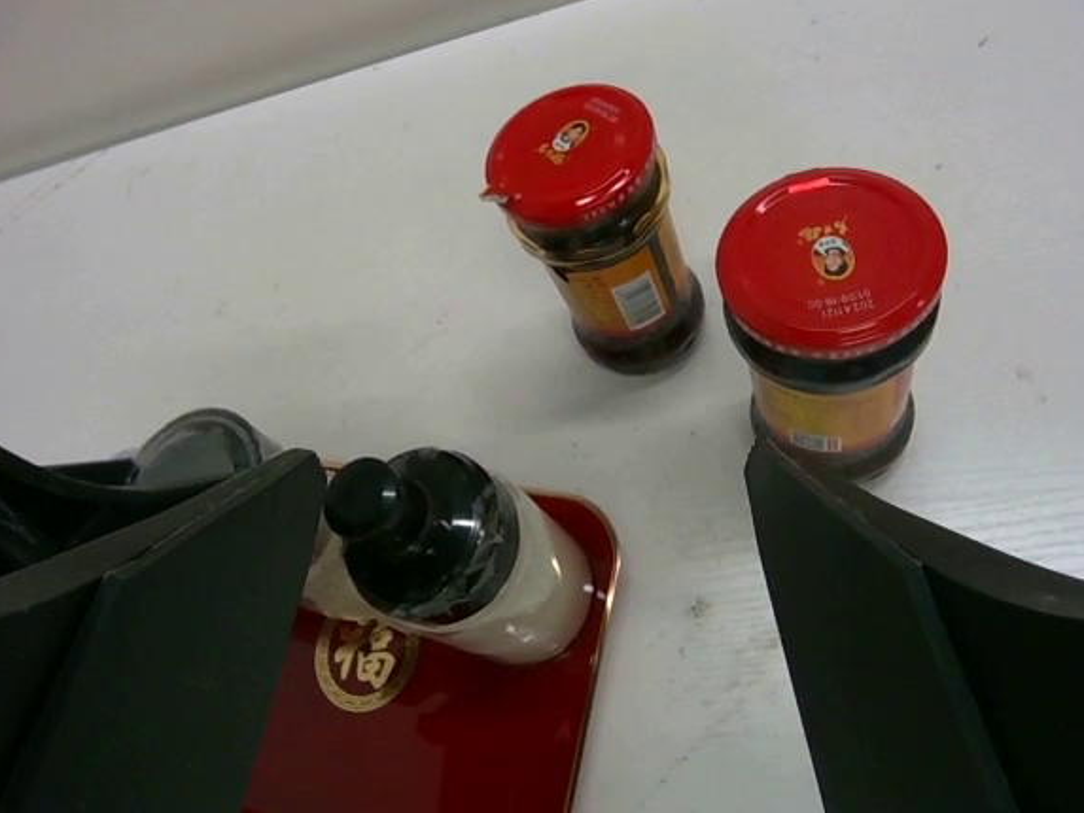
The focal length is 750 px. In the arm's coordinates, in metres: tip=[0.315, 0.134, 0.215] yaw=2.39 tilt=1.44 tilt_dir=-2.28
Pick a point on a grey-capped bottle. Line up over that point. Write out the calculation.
Grey-capped bottle: pixel (454, 558)
Going straight down, the gripper lands at: (704, 647)
Offset right in the image ≈ -0.057 m
Offset up in the image ≈ 0.010 m
Image right, in the arm's axes = (cos(yaw), sin(yaw)) = (cos(2.39), sin(2.39)) = (-0.731, 0.683)
Image up, in the arm's axes = (-sin(yaw), cos(yaw)) = (-0.683, -0.731)
Move = offset right × image right + offset up × image up = -0.057 × (-0.731, 0.683) + 0.010 × (-0.683, -0.731) = (0.035, -0.046) m
Goal = tip + move = (0.315, 0.134) + (0.035, -0.046) = (0.350, 0.088) m
Distance to move = √(0.035² + (-0.046)²) = 0.058 m
Already lined up (within 0.02 m)? 0.058 ≥ 0.02, so no
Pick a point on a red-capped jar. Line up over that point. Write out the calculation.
Red-capped jar: pixel (833, 256)
Going straight down, the gripper lands at: (704, 647)
Offset right in the image ≈ 0.071 m
Offset up in the image ≈ 0.080 m
Image right, in the arm's axes = (cos(yaw), sin(yaw)) = (cos(2.39), sin(2.39)) = (-0.731, 0.683)
Image up, in the arm's axes = (-sin(yaw), cos(yaw)) = (-0.683, -0.731)
Move = offset right × image right + offset up × image up = 0.071 × (-0.731, 0.683) + 0.080 × (-0.683, -0.731) = (-0.107, -0.010) m
Goal = tip + move = (0.315, 0.134) + (-0.107, -0.010) = (0.208, 0.124) m
Distance to move = √((-0.107)² + (-0.010)²) = 0.107 m
Already lined up (within 0.02 m)? 0.107 ≥ 0.02, so no
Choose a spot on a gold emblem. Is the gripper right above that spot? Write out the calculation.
Gold emblem: pixel (362, 657)
Going straight down, the gripper lands at: (704, 647)
Offset right in the image ≈ -0.160 m
Offset up in the image ≈ 0.008 m
Image right, in the arm's axes = (cos(yaw), sin(yaw)) = (cos(2.39), sin(2.39)) = (-0.731, 0.683)
Image up, in the arm's axes = (-sin(yaw), cos(yaw)) = (-0.683, -0.731)
Move = offset right × image right + offset up × image up = -0.160 × (-0.731, 0.683) + 0.008 × (-0.683, -0.731) = (0.111, -0.115) m
Goal = tip + move = (0.315, 0.134) + (0.111, -0.115) = (0.426, 0.019) m
Distance to move = √(0.111² + (-0.115)²) = 0.160 m
Lined up (within 0.02 m)? 0.160 ≥ 0.02, so no
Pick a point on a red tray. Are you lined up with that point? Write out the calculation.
Red tray: pixel (388, 719)
Going straight down, the gripper lands at: (704, 647)
Offset right in the image ≈ -0.144 m
Offset up in the image ≈ -0.021 m
Image right, in the arm's axes = (cos(yaw), sin(yaw)) = (cos(2.39), sin(2.39)) = (-0.731, 0.683)
Image up, in the arm's axes = (-sin(yaw), cos(yaw)) = (-0.683, -0.731)
Move = offset right × image right + offset up × image up = -0.144 × (-0.731, 0.683) + (-0.021) × (-0.683, -0.731) = (0.120, -0.083) m
Goal = tip + move = (0.315, 0.134) + (0.120, -0.083) = (0.435, 0.051) m
Distance to move = √(0.120² + (-0.083)²) = 0.146 m
Lined up (within 0.02 m)? 0.146 ≥ 0.02, so no
